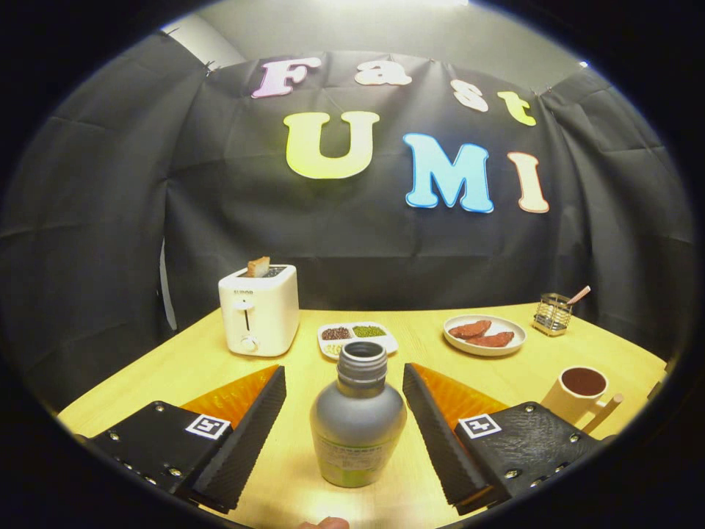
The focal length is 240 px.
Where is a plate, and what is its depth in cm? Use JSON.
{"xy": [331, 346], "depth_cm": 43.8}
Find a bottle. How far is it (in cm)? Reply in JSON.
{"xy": [358, 410], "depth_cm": 10.8}
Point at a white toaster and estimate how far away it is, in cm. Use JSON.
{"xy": [256, 298], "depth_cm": 36.1}
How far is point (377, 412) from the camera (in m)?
0.11
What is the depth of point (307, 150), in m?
0.66
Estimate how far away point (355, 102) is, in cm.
64.6
